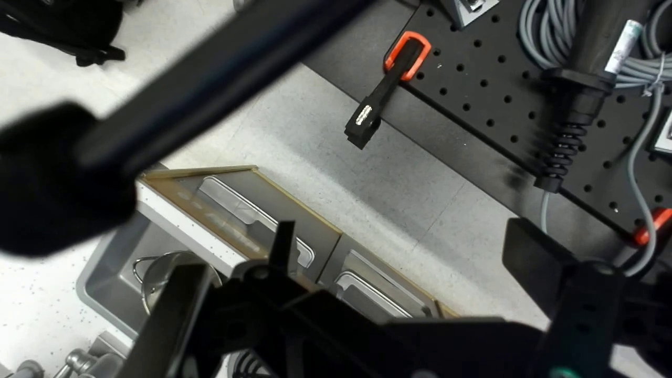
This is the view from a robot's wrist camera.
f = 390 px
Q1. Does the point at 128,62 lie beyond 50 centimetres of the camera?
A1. Yes.

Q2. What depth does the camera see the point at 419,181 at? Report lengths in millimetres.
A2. 1139

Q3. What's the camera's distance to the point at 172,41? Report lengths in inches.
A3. 44.5

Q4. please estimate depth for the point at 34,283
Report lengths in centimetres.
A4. 60.9

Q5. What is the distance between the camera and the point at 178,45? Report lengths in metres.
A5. 1.127

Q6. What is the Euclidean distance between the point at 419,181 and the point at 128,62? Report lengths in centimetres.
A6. 93.6

